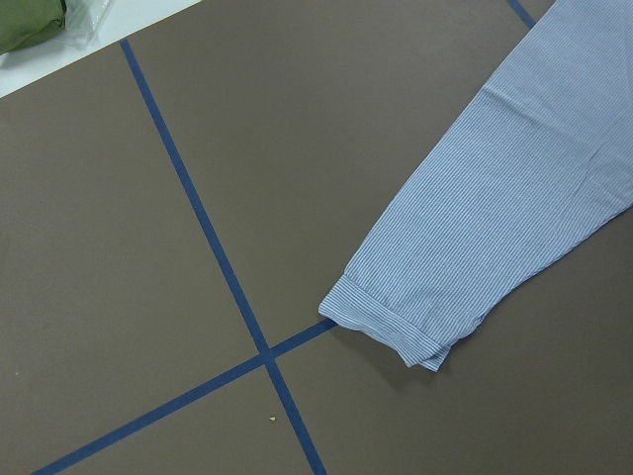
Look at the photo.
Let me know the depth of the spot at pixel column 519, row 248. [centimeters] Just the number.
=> 42.2
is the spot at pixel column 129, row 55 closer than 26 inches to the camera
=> Yes.
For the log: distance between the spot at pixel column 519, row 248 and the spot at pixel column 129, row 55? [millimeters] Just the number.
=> 465
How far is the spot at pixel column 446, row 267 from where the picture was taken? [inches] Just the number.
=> 16.5
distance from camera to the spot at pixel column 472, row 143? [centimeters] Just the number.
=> 45.5
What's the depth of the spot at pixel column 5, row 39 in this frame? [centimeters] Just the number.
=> 61.1
